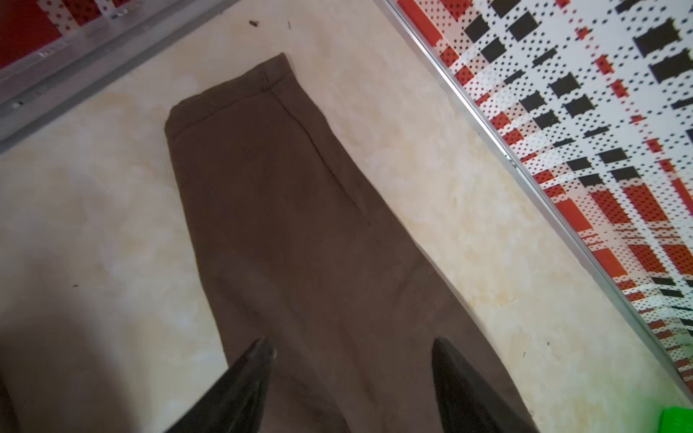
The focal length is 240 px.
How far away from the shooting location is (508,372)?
0.261 m

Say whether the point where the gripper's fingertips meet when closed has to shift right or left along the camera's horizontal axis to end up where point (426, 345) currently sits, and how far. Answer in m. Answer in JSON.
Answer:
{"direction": "right", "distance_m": 0.069}

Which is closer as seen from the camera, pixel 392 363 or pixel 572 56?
pixel 392 363

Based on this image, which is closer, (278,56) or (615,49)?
(278,56)

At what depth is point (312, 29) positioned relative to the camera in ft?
0.730

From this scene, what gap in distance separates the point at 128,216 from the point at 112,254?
0.87 inches

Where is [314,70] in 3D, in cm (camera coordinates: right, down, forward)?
(-3.2, -12.0, 21.7)

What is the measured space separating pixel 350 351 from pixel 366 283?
0.164ft

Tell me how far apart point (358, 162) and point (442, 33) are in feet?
0.699

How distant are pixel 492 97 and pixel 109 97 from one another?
0.392 meters

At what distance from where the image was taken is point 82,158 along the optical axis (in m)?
0.145

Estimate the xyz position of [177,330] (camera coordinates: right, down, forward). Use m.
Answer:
(-0.107, 0.068, 0.151)

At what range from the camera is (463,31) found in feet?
0.946

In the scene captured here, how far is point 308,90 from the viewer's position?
0.695 feet

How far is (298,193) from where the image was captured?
0.191 m

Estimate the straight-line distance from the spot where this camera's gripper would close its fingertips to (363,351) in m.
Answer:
0.109

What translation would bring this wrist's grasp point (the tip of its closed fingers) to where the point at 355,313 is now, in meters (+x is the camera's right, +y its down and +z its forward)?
(0.004, 0.023, 0.099)

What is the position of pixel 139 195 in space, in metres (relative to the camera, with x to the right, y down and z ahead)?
(-0.133, -0.011, 0.153)

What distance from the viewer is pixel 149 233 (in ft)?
0.500

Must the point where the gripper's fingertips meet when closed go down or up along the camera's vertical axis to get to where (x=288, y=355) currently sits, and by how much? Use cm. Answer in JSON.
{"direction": "down", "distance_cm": 4.2}

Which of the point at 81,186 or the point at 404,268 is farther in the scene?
the point at 404,268

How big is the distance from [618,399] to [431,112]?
45.8 centimetres

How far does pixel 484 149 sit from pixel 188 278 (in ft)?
1.063

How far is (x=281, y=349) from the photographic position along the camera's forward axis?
16.9 centimetres

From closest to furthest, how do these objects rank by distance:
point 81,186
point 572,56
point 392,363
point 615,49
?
point 81,186 → point 392,363 → point 615,49 → point 572,56

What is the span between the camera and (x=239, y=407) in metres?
0.071

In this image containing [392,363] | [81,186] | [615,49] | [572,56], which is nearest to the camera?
[81,186]
